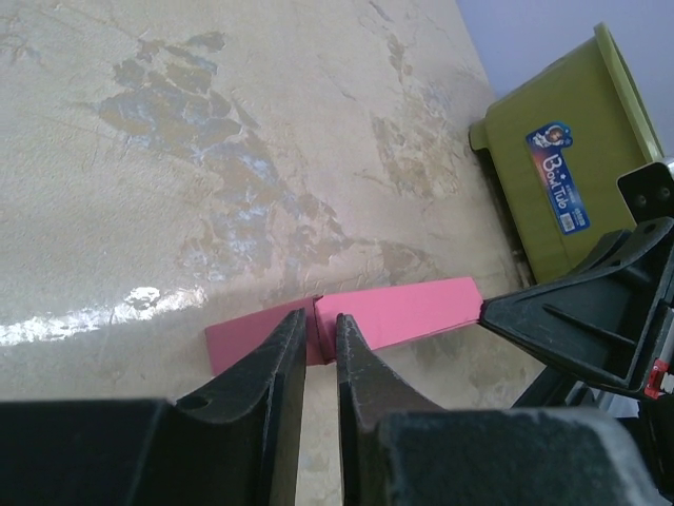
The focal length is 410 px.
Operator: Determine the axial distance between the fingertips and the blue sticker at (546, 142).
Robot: 30.8 cm
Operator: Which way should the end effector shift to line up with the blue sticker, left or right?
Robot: right
